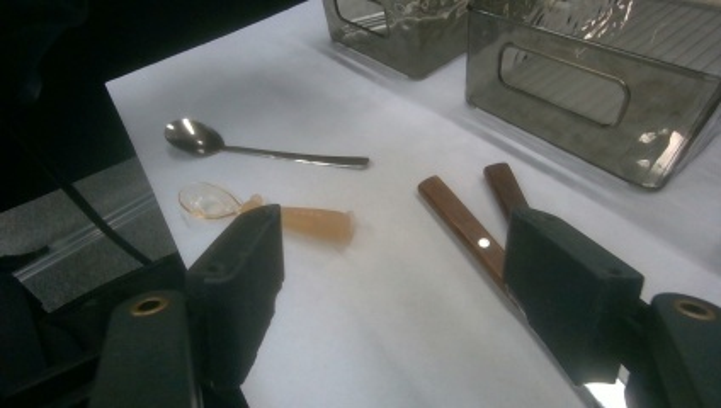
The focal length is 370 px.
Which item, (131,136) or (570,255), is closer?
(570,255)

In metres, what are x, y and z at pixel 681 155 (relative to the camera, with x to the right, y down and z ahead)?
(0.173, -0.027, 0.196)

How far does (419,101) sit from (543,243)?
25.2cm

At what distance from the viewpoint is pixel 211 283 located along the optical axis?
65 millimetres

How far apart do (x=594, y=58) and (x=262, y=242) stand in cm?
20.6

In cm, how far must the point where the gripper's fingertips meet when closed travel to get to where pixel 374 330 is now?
9.6

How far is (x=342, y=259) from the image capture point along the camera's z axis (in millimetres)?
222

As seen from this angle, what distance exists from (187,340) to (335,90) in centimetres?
31.7

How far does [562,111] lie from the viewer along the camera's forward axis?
0.758 ft

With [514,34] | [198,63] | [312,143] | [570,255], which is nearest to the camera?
[570,255]

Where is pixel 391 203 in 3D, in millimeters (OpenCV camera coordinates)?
(22, -2, 244)

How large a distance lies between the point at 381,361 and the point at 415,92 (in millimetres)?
231

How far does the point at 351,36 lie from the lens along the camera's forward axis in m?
0.382

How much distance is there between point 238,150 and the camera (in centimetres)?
30.8

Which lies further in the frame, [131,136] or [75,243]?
[75,243]

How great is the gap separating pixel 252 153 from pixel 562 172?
230 millimetres

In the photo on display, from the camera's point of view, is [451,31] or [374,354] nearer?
[374,354]

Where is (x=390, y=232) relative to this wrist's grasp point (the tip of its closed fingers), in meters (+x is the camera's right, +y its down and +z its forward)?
(0.010, 0.008, 0.117)

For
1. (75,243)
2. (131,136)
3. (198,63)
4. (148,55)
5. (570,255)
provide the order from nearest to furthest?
(570,255) < (131,136) < (198,63) < (148,55) < (75,243)

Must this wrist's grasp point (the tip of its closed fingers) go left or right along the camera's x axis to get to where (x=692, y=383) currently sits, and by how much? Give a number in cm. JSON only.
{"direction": "right", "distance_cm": 3.6}

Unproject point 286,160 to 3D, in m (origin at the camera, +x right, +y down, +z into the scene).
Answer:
(-0.057, -0.035, 0.291)

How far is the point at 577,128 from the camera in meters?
0.229

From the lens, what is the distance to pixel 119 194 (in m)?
1.337

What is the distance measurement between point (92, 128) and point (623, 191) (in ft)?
4.681

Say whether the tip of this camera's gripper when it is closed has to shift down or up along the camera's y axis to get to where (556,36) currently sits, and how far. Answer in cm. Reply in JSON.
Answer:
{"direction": "up", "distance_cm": 10.4}

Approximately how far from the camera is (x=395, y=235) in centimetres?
22.7

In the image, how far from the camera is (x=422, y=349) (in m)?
0.180
